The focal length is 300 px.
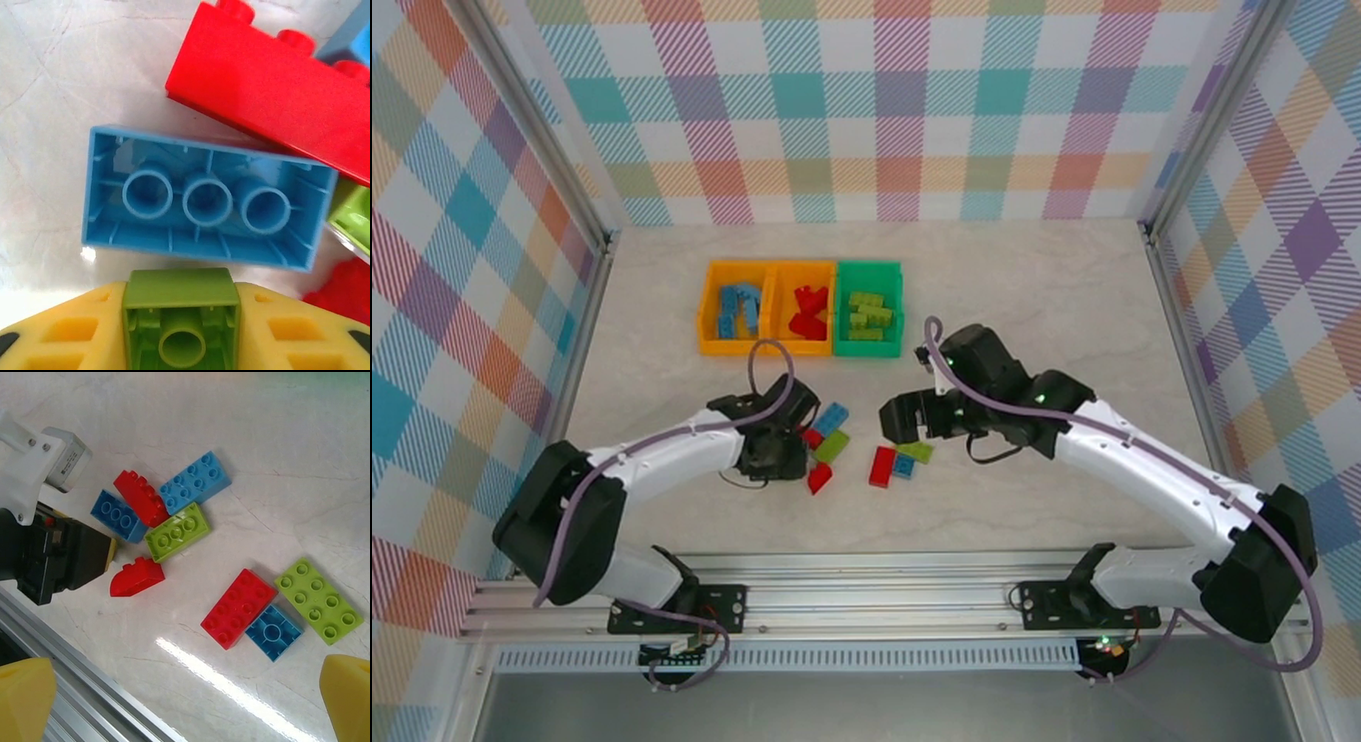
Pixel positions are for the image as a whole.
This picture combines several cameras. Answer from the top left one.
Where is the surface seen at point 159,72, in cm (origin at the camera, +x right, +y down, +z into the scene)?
(-0.8, -3.5, 9.3)

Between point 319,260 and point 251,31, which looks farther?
point 319,260

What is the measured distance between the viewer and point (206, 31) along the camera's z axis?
0.063 m

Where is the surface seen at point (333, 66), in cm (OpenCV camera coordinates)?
(3.6, -2.9, 7.3)

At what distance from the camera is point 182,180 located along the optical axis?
0.094 m

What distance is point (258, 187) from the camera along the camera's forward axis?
3.16 inches

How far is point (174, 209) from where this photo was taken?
0.094 m

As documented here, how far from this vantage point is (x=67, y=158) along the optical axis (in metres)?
0.098

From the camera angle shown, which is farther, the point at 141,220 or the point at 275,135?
the point at 141,220

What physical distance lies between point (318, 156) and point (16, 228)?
97 mm

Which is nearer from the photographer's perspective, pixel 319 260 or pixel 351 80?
pixel 351 80

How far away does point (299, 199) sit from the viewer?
8.9 cm

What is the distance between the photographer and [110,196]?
0.093m

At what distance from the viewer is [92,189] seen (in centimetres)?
7.8

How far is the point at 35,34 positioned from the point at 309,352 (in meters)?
0.107

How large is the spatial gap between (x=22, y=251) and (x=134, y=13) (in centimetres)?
8.7

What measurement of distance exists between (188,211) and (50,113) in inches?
2.14
